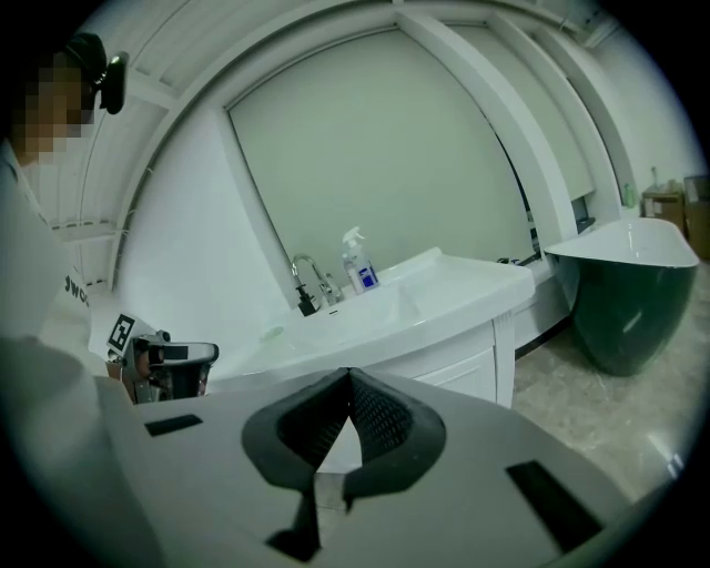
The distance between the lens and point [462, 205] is 789 millimetres.
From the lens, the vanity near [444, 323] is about 244 millimetres away.
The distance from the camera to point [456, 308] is 239 millimetres.
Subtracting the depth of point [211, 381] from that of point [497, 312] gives -159 millimetres.
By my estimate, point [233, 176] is 731 millimetres from the camera.
